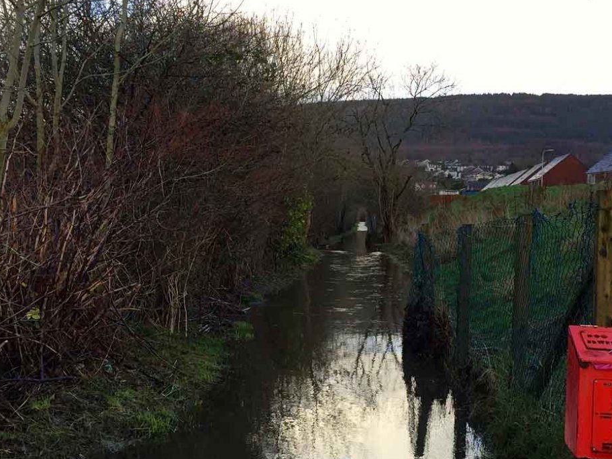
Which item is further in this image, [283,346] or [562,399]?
[283,346]

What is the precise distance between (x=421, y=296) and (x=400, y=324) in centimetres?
264

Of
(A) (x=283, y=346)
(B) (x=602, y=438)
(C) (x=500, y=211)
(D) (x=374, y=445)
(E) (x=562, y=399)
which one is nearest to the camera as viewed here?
(B) (x=602, y=438)

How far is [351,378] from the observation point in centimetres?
1069

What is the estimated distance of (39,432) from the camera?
266 inches

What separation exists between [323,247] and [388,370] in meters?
34.5

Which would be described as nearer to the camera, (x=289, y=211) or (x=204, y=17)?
(x=204, y=17)

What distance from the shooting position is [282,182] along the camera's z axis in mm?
17545

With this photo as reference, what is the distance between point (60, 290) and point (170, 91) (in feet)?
17.7

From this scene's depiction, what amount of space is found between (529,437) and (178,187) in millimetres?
6526

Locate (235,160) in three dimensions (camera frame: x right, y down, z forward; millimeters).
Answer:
(-1062, -1049, 12912)

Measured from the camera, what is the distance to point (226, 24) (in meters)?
16.6

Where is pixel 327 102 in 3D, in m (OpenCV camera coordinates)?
(0.92, -5.26, 35.20)

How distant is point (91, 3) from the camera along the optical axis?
39.1 feet

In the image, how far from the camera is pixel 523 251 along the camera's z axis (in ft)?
25.7

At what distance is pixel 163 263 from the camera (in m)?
11.0

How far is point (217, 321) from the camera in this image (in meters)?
13.6

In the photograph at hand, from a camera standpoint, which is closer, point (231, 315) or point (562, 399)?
point (562, 399)

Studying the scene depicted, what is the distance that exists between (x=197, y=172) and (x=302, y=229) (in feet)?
56.1

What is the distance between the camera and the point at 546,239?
24.8ft

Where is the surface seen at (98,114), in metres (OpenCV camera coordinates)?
(-2.75, -1.52, 11.41)

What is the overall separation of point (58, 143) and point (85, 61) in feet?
3.65

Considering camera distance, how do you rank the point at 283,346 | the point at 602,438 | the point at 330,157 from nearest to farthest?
1. the point at 602,438
2. the point at 283,346
3. the point at 330,157
